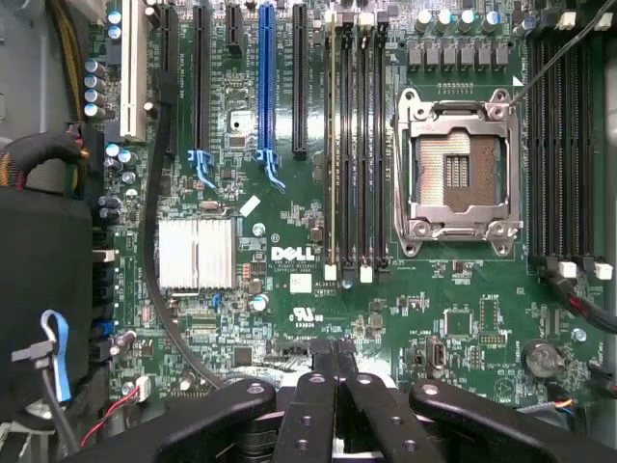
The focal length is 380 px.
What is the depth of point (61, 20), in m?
0.218
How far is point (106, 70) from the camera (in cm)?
24.0
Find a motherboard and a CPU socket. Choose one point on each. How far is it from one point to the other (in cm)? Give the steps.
Motherboard: pixel (357, 190), depth: about 23.3 cm
CPU socket: pixel (455, 173), depth: about 23.3 cm
Difference across the image: about 6.2 cm
Depth difference = 23.3 - 23.3 = 0.0 cm
Total distance = sqrt(difference across the image^2 + depth difference^2) = sqrt(6.2^2 + 0.0^2) = 6.2 cm
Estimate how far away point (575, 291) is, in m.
0.208
